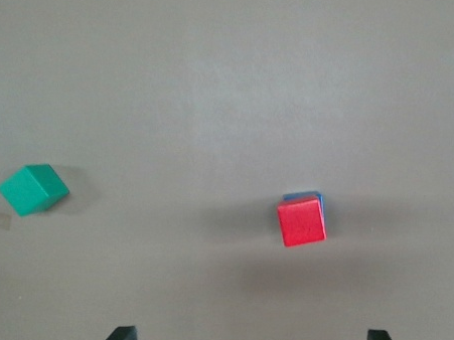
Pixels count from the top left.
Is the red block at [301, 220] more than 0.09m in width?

no

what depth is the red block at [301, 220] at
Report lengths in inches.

17.5

